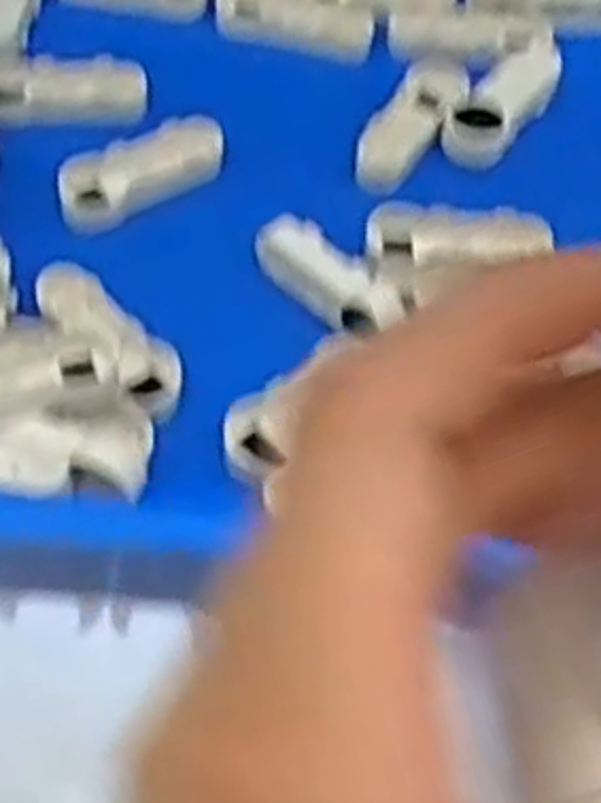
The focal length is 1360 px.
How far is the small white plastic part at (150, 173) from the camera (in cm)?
38.9
